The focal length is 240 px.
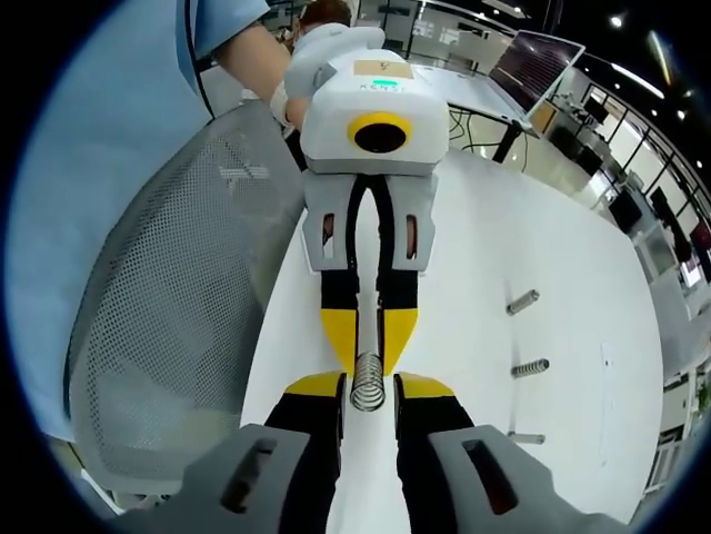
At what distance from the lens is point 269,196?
0.930ft

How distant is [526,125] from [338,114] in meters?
0.455

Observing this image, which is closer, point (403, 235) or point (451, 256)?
point (403, 235)

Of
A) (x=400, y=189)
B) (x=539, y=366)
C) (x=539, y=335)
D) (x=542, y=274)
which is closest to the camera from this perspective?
(x=400, y=189)

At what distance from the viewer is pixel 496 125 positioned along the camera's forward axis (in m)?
2.486

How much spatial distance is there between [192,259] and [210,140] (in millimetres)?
129

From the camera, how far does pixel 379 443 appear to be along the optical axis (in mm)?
189

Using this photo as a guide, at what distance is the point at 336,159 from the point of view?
111 mm

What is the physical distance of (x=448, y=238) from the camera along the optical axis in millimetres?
326

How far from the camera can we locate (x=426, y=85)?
0.072 meters

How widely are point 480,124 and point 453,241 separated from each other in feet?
10.133

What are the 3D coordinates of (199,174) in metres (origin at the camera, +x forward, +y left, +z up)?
(0.184, 0.171, 0.101)

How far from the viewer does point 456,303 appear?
0.904ft

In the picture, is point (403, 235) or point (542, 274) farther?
point (542, 274)

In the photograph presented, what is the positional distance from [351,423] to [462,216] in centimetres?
33.4

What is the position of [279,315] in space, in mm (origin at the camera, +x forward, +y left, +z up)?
(247, 95, -48)

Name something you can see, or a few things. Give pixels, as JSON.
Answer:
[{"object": "grey mesh chair", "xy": [190, 289]}]

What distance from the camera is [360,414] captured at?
0.204 m
